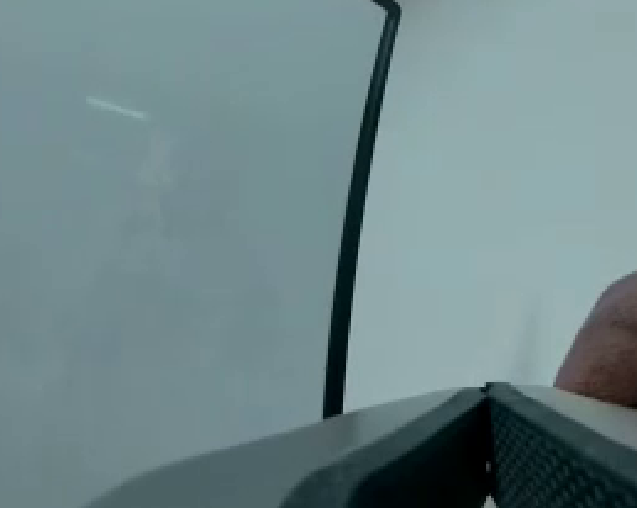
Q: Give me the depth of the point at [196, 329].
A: It's roughly 0.345 meters from the lens.
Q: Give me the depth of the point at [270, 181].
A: It's roughly 0.372 meters from the lens.
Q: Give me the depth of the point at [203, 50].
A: It's roughly 0.350 meters from the lens.
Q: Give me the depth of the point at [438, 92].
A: It's roughly 1.092 meters from the lens.
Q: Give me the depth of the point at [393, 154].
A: It's roughly 1.232 meters from the lens.
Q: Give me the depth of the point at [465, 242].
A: It's roughly 0.884 meters from the lens.
